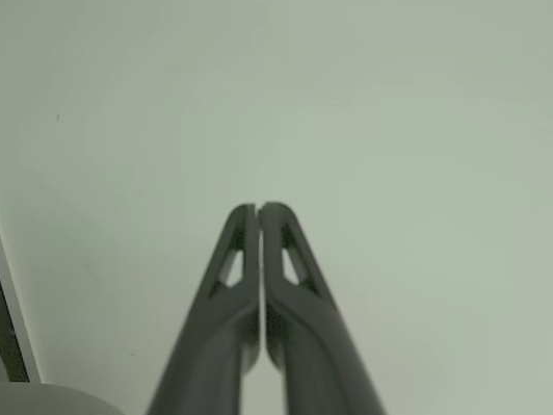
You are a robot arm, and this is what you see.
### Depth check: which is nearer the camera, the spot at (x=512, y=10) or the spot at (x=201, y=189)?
The spot at (x=512, y=10)

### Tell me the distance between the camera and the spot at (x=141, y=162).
About 769 mm

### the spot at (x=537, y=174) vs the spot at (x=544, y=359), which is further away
The spot at (x=544, y=359)

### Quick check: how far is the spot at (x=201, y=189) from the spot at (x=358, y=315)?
About 371 mm

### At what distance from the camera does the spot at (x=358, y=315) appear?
About 932 mm

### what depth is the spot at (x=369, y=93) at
About 715 mm

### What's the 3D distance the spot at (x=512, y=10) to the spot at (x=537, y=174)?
About 256 mm

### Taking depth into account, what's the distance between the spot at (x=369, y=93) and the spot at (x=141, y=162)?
About 355 mm

